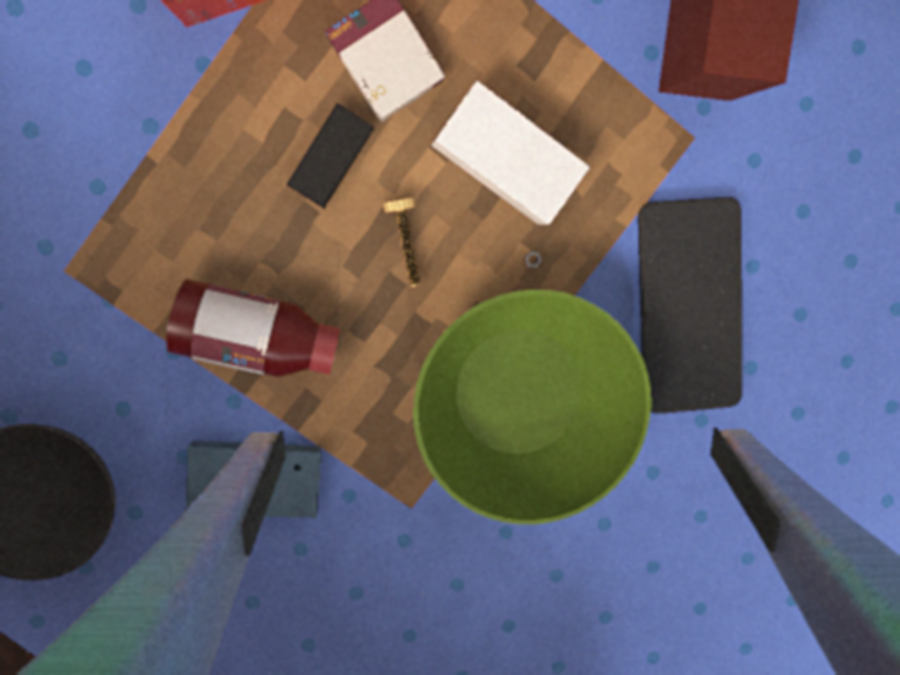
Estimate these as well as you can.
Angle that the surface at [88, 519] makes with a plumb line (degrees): 48
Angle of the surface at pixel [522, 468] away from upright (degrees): 42
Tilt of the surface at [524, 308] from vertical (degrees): 33
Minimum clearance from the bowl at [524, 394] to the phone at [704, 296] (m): 0.030
